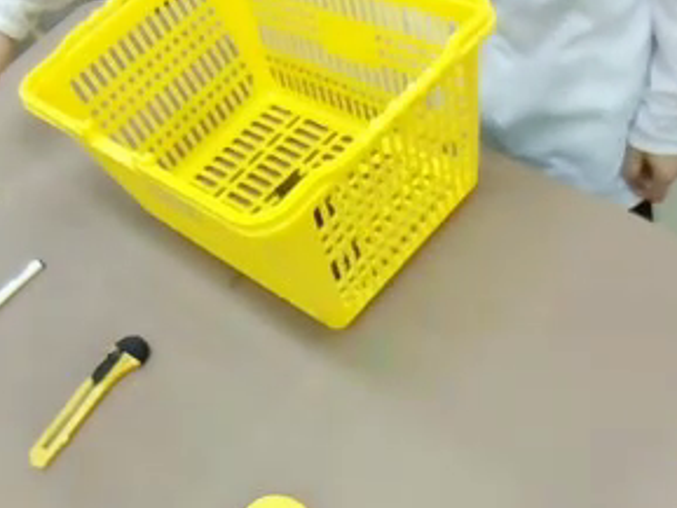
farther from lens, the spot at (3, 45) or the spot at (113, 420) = spot at (3, 45)
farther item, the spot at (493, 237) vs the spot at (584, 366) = spot at (493, 237)
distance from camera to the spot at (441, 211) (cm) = 70.3
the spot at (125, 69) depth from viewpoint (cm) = 77.2
